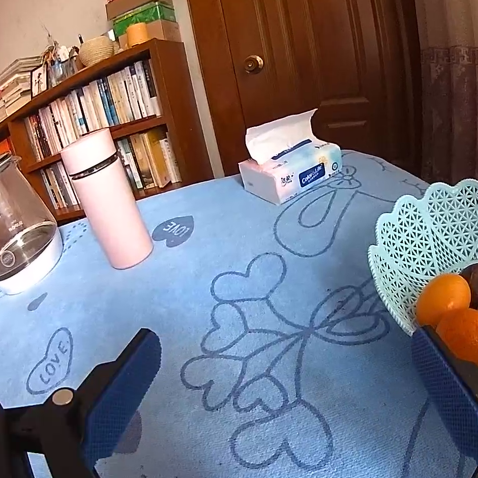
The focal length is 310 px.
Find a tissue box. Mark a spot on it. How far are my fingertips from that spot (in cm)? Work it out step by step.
Where the fingertips would meet: at (284, 321), depth ≈ 13.1 cm
Tissue box: at (289, 175), depth ≈ 40.3 cm
Ahead = object depth − fingertip depth = 40.3 − 13.1 = 27.2 cm
Right of the fingertips ≈ 0.5 cm
Down from the fingertips ≈ -12.0 cm
Total distance = √(ahead² + right² + down²) = √(27.2² + 0.5² + (-12.0)²) = 29.7 cm
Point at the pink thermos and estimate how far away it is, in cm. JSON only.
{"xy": [108, 200], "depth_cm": 30.3}
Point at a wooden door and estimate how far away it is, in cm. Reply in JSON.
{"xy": [304, 32], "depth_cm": 93.2}
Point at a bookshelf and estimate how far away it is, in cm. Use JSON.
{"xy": [85, 109], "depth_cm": 94.0}
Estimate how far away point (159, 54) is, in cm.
78.6
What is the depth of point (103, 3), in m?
0.783
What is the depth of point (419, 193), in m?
0.377
